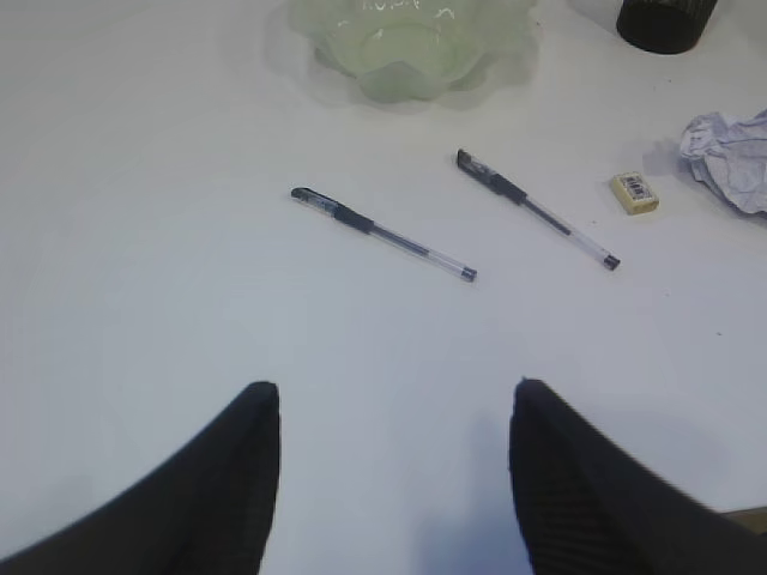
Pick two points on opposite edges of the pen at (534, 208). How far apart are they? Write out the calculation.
Physical span ≈ 14.6 cm
Edge pixels: (456, 156), (617, 264)
Apparent span = sqrt((617 - 456)^2 + (264 - 156)^2) = 194 px
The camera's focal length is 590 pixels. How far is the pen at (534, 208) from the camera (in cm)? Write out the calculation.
Distance from the camera = focal length * physical span / apparent span = 590 * 14.6 / 194 = 44.4 cm
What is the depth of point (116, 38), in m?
0.560
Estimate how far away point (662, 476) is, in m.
0.329
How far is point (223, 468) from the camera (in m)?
0.086
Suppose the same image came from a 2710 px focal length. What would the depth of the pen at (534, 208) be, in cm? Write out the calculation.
Distance from the camera = focal length * physical span / apparent span = 2710 * 14.6 / 194 = 203.9 cm
